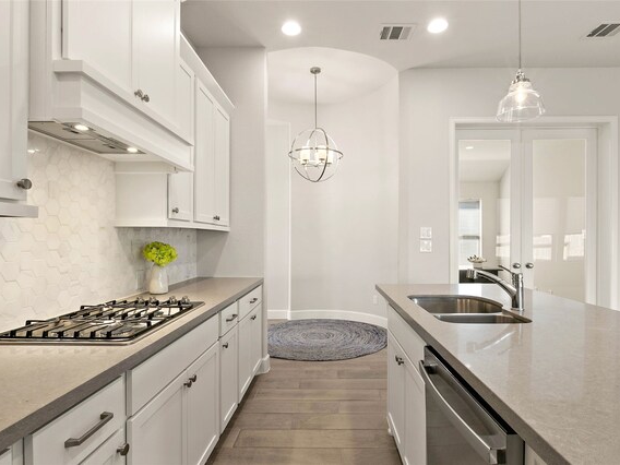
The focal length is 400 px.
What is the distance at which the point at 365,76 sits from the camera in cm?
490

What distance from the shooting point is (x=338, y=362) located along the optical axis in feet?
12.8

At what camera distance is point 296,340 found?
4.69m

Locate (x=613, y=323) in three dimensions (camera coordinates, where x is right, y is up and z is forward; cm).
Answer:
(116, -35, 151)

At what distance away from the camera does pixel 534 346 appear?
119cm

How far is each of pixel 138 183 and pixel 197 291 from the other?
79 centimetres

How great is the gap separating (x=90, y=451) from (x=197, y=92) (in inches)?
87.8

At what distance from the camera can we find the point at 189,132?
8.20 feet

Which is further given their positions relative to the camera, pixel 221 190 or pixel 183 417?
pixel 221 190

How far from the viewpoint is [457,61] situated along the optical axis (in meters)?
3.96

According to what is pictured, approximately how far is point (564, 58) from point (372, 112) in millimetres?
2252

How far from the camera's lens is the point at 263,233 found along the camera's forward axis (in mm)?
3561

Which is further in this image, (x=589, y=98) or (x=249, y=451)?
(x=589, y=98)

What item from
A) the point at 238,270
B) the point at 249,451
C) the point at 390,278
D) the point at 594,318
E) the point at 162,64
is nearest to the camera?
the point at 594,318

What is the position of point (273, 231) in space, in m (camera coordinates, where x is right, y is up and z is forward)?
(-0.55, 0.01, 5.91)

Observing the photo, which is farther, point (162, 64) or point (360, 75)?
point (360, 75)

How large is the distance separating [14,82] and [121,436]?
106 cm

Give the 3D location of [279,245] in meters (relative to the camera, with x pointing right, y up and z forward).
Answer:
(-0.45, -0.19, 5.88)

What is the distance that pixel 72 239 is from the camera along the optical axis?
184 cm

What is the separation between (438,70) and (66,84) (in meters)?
3.81

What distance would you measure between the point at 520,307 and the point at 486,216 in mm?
2689

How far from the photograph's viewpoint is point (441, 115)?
13.6 feet

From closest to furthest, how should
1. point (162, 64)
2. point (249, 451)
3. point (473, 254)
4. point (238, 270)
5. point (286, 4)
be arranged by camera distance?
point (162, 64)
point (249, 451)
point (286, 4)
point (238, 270)
point (473, 254)
